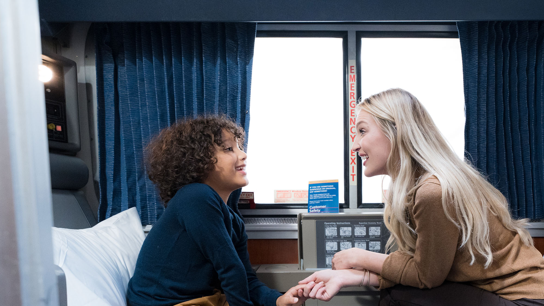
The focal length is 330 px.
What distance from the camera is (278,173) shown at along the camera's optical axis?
2.16 meters

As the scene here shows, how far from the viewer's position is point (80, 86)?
2016 mm

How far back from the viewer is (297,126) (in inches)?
85.0

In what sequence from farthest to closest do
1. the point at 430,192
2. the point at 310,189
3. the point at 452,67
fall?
the point at 452,67 > the point at 310,189 > the point at 430,192

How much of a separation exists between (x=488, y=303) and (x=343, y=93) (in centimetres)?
140

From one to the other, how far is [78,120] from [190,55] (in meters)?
0.71

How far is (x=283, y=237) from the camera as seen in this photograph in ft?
6.35

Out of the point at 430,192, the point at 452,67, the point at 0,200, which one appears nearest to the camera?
the point at 0,200

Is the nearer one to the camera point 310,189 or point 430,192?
point 430,192

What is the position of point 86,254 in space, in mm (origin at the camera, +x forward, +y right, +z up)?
(1079, -600, -329)

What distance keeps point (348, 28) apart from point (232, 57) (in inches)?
29.3

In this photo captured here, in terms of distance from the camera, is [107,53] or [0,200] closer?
[0,200]

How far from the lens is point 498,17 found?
135 centimetres

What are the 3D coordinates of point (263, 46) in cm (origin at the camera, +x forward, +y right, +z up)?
(215, -5, 69)

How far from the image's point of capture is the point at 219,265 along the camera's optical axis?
1.08 metres

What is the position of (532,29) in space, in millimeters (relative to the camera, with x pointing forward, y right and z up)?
(1904, 1489, 707)

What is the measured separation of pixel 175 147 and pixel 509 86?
1.88 meters

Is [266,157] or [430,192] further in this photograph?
[266,157]

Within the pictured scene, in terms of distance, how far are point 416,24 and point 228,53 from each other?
1181mm

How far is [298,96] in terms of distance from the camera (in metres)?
2.16

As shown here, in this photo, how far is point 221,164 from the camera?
49.4 inches

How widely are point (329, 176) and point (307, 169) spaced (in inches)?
5.7

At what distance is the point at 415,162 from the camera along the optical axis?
1.12 metres
